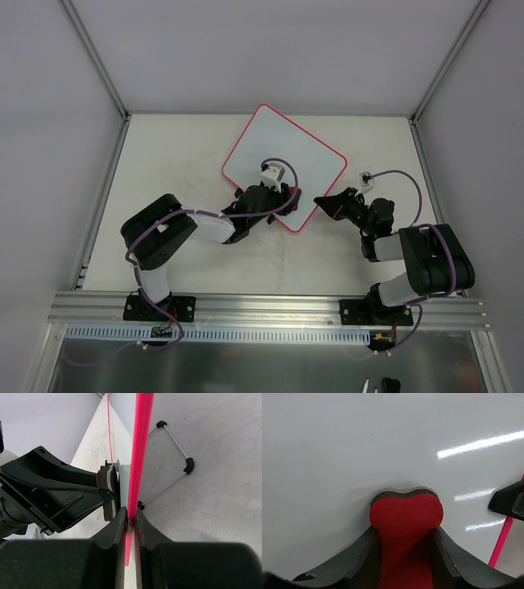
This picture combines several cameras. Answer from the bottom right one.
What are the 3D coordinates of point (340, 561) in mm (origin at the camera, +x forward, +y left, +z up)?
(90, 19, -25)

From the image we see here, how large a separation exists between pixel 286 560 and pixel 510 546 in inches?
9.30

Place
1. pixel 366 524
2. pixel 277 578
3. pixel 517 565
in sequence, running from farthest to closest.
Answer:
pixel 517 565 > pixel 366 524 > pixel 277 578

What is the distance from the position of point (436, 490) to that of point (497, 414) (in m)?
0.061

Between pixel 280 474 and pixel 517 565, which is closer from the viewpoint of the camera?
pixel 280 474

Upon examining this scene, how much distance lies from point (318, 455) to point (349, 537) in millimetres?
49

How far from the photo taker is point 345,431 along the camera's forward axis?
13.7 centimetres

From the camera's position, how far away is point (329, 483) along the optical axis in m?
0.140

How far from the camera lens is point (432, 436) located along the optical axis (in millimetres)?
147

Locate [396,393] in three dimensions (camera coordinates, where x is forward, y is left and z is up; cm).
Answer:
(13.8, -0.2, 5.3)

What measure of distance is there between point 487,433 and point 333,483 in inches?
3.91

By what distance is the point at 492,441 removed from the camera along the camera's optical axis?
157 millimetres

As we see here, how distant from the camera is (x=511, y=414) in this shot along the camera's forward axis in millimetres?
155

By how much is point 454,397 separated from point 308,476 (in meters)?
0.094

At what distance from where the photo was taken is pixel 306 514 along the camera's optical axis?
0.142m

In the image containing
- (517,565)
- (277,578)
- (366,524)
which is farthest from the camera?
(517,565)

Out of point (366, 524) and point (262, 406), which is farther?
point (366, 524)

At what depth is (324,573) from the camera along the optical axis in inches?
3.01

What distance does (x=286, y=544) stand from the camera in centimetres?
14.2

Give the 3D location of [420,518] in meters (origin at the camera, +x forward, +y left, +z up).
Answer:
(0.132, -0.015, -0.014)

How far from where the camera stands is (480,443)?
0.512ft

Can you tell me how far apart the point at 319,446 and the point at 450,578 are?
0.318 feet
